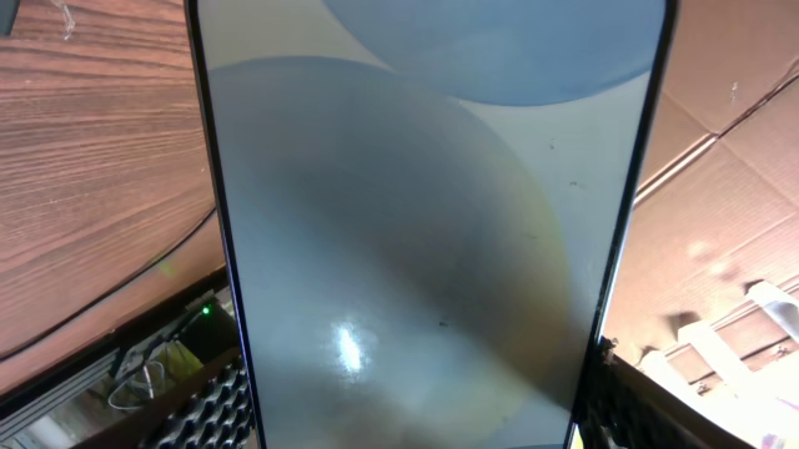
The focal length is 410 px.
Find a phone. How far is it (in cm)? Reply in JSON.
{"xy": [428, 124], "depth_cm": 6.8}
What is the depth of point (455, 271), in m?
0.079
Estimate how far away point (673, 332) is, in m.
0.856
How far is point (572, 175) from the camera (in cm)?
7.0
